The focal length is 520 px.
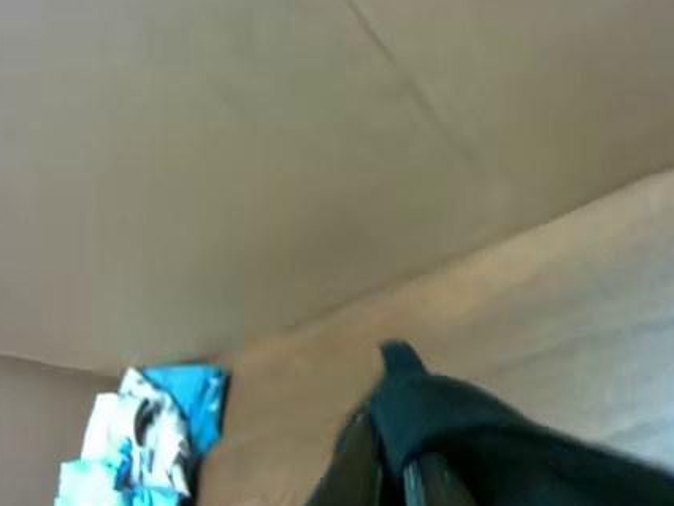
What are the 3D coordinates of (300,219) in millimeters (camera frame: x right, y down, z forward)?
(-41, -40, 624)

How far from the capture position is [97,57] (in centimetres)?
44.8

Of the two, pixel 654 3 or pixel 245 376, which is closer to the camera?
pixel 654 3

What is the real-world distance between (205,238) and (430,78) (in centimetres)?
34.7

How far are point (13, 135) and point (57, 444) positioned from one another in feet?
2.360

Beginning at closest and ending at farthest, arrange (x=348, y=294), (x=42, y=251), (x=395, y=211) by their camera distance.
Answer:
(x=395, y=211) → (x=42, y=251) → (x=348, y=294)

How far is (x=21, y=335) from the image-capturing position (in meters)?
0.878

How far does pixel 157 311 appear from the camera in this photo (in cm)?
81.2

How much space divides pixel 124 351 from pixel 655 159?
0.865 m

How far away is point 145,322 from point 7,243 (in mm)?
236

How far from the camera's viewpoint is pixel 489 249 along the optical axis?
2.142 ft

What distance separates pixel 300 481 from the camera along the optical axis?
2.326ft

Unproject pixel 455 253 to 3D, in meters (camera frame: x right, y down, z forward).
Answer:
(0.160, 0.000, 0.677)

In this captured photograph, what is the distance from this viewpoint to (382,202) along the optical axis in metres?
0.597

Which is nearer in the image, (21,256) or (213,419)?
(21,256)

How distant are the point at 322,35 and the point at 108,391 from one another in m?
0.920

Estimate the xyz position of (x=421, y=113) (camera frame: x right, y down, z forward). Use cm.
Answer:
(8.2, -13.5, 49.0)

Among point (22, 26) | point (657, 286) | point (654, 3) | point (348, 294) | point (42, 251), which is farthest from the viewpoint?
point (348, 294)

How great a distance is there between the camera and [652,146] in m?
0.511

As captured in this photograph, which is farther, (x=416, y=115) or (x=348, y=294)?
(x=348, y=294)

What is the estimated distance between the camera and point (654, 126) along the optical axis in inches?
19.25

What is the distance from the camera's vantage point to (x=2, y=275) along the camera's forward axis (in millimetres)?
727

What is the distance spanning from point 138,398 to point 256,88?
24.69 inches
